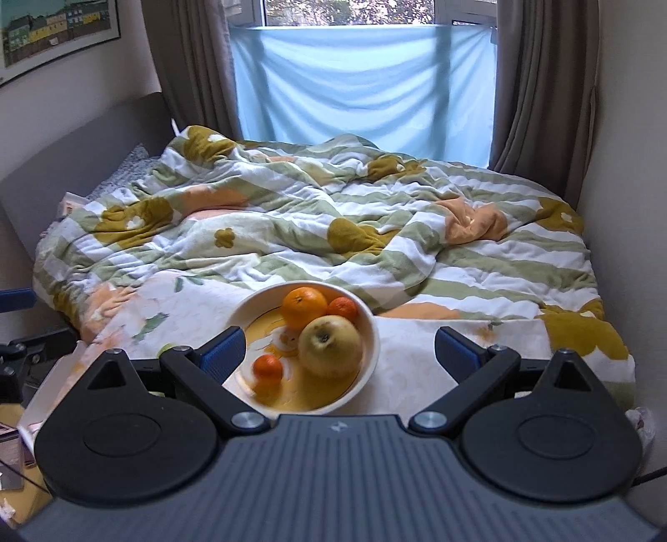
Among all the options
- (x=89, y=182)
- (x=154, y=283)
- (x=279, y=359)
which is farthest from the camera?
(x=89, y=182)

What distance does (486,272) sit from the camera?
0.724 meters

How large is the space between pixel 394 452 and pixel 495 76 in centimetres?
150.1

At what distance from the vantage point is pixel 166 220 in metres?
0.971

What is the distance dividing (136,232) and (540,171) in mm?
1629

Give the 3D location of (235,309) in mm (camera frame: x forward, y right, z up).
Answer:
(388, -134, -70)

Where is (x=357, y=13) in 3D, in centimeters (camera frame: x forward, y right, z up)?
(109.9, 8.9, 110.6)

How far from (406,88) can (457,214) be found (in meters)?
0.775

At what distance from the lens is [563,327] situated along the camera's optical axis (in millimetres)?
461

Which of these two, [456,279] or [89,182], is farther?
[89,182]

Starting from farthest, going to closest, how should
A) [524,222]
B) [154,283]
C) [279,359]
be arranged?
1. [524,222]
2. [154,283]
3. [279,359]

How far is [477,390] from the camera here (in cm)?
6.6

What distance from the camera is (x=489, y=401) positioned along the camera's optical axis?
0.215 ft

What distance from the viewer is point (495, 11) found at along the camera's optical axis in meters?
0.888

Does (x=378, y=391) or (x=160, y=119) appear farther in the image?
(x=160, y=119)

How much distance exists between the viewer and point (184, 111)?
1409mm

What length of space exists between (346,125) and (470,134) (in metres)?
0.608

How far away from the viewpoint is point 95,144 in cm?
104.4

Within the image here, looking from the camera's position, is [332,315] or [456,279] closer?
[332,315]

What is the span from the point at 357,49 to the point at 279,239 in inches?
39.65

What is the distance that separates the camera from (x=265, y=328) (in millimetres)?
397

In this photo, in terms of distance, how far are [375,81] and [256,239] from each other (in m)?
0.974

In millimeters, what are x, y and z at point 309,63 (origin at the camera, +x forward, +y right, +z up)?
(1303, -138, 937)
